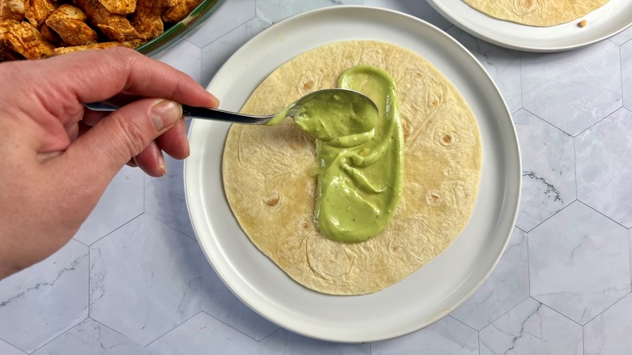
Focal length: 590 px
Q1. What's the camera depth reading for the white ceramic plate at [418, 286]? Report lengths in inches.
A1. 17.8 inches

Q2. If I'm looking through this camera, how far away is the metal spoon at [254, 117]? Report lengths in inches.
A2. 16.6 inches

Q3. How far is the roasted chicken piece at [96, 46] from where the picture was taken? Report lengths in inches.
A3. 16.3 inches

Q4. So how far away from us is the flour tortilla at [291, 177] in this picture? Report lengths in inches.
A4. 17.9 inches

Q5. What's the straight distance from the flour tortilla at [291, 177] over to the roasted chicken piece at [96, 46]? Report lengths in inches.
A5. 6.6 inches

